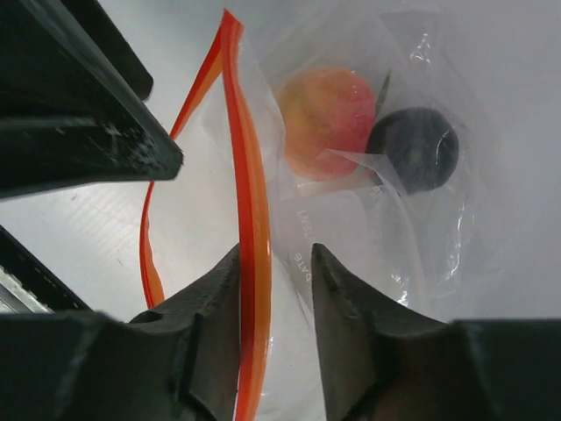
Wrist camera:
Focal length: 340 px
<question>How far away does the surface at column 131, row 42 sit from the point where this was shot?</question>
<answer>It's about 23.4 cm away.</answer>
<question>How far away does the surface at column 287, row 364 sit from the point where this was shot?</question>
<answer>It's about 29.0 cm away.</answer>
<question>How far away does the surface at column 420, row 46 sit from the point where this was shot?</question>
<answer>It's about 25.6 cm away.</answer>
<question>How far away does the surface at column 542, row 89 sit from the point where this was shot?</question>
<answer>It's about 27.3 cm away.</answer>
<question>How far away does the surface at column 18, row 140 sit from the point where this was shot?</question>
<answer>It's about 9.0 cm away.</answer>
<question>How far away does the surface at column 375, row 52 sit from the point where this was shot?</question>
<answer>It's about 25.3 cm away.</answer>
